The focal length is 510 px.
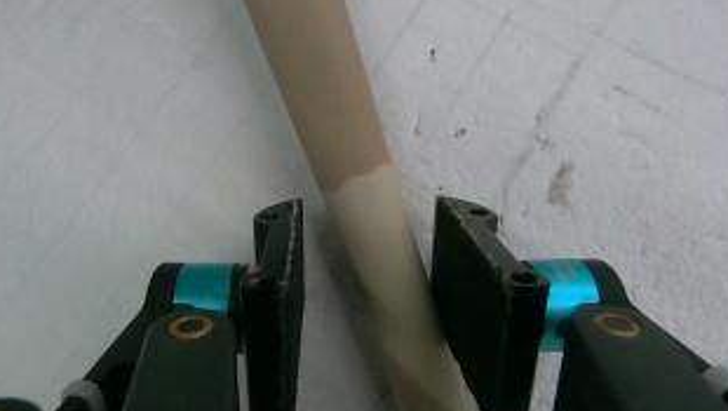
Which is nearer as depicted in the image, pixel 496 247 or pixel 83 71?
pixel 496 247

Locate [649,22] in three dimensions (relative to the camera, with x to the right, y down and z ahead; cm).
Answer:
(6.8, -4.4, 13.1)

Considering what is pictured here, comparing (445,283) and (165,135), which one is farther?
(165,135)

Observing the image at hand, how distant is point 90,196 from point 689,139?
13.7 centimetres

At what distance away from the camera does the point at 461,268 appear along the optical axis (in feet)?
0.27

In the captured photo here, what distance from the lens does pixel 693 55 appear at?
0.13 metres

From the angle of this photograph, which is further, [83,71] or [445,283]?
[83,71]

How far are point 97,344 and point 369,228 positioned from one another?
2.56 inches

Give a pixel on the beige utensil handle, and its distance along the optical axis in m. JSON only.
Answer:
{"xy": [353, 193], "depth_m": 0.088}

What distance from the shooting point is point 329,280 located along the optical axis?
109 millimetres

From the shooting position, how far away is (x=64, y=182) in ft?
0.37

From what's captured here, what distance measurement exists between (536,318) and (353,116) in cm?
4.5

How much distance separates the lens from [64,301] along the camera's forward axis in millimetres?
106

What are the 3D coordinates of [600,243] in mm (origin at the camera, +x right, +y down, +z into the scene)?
(50, 8, 114)

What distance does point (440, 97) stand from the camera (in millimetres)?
123

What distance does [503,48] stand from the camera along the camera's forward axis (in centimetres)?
12.7

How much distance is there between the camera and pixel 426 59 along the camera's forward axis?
12.6cm
